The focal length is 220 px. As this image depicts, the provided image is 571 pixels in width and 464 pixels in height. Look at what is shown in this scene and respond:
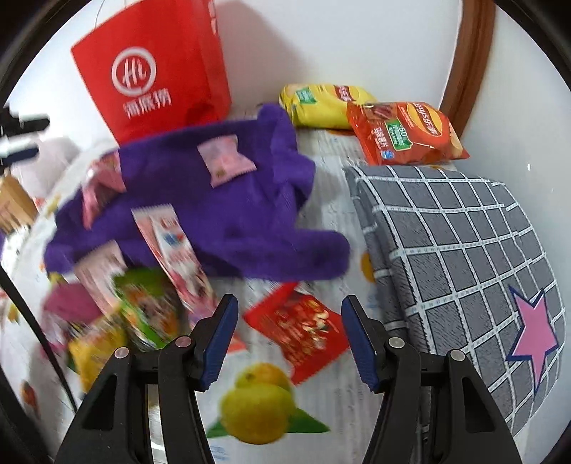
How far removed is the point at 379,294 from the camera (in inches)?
6.35

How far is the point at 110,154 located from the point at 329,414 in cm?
40.1

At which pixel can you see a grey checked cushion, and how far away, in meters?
(457, 250), 0.155 meters

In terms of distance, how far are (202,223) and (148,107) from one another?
248 millimetres

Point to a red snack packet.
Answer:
(299, 332)

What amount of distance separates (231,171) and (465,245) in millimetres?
257

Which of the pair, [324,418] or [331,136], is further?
[331,136]

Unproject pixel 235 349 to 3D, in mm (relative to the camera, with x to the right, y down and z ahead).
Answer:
(-40, 78, 145)

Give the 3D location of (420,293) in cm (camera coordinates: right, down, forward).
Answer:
(9.1, 3.5, 13.1)

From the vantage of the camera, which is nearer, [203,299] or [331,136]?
[203,299]

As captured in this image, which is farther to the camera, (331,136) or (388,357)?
(331,136)

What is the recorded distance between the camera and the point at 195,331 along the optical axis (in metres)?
0.08

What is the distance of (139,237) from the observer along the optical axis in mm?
198

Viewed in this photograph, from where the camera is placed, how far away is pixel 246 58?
0.29m

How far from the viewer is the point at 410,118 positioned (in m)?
0.24

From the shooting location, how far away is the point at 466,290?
0.436 ft

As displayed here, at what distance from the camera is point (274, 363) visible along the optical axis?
5.50 inches

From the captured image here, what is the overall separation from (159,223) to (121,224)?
0.14 m

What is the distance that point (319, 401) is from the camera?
0.403 ft
